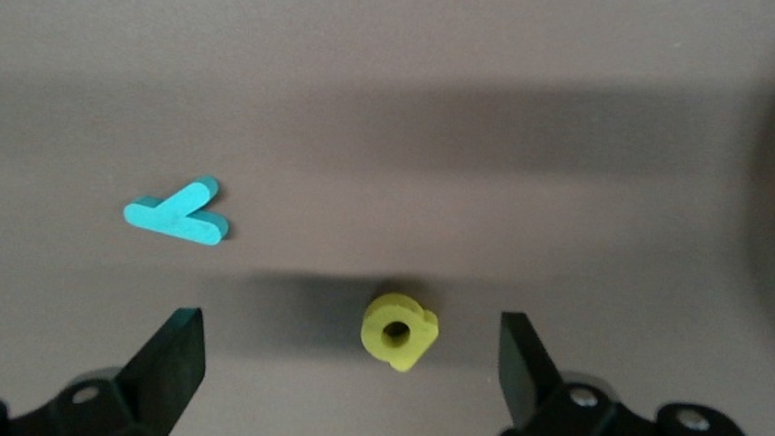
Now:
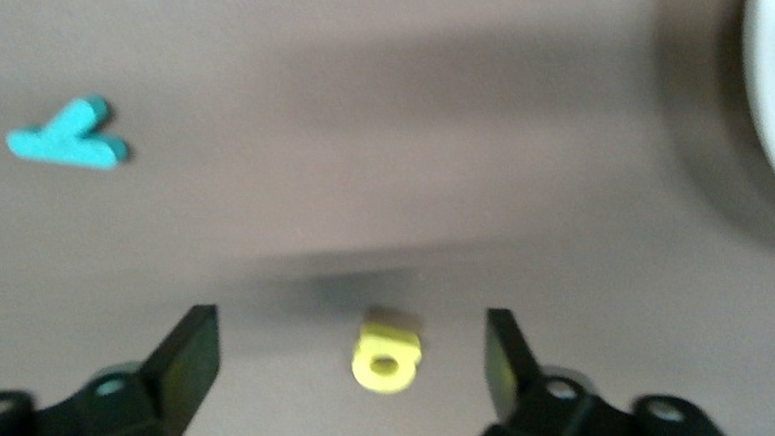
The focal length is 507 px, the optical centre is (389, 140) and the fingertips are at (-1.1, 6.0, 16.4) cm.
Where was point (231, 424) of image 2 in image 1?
out of view
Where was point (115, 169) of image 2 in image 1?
[216, 244]
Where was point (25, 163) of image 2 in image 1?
[136, 231]
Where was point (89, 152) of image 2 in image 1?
[195, 226]
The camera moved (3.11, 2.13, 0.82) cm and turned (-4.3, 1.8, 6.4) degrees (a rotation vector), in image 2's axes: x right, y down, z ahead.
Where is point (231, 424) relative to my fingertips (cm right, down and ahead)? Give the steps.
In image 1: out of view, so can't triangulate
Depth ≈ 21.2 cm
Right of the camera ≈ -6.7 cm
Down from the camera ≈ 12.0 cm
Offset = (right, down, depth) − fingertips = (-6.7, 12.0, 21.2) − (-1.1, 6.0, 16.4) = (-5.6, 6.0, 4.8) cm
Would closing now pinch that exact spot? no
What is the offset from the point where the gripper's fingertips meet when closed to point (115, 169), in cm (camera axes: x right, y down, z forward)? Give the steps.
In image 1: (216, 244)
Lens distortion: small
With the camera's turn undone = (216, 244) rotated by (4.3, -1.8, -6.4) degrees = (211, 225)
Parallax in x = 211 − 115 = 96 px
Pixels from centre = 211 − 389 = -178 px
Depth = (focal length × move right − pixels from centre × move ahead) / parallax = (507 × 3.11 − (-178) × 0.82) / 96 = (1576.77 − (-145.96)) / 96 = 1722.73 / 96 = 17.9 cm
Right of the camera = (x − centre x) × depth / focal length = (115 − 389) × 17.9 / 507 = -9.7 cm
Down from the camera = (y − centre y) × depth / focal length = (169 − 140) × 17.9 / 507 = 1.0 cm
Offset = (right, down, depth) − fingertips = (-9.7, 1.0, 17.9) − (-1.1, 6.0, 16.4) = (-8.6, -5.0, 1.5) cm
Would closing now pinch that exact spot? no
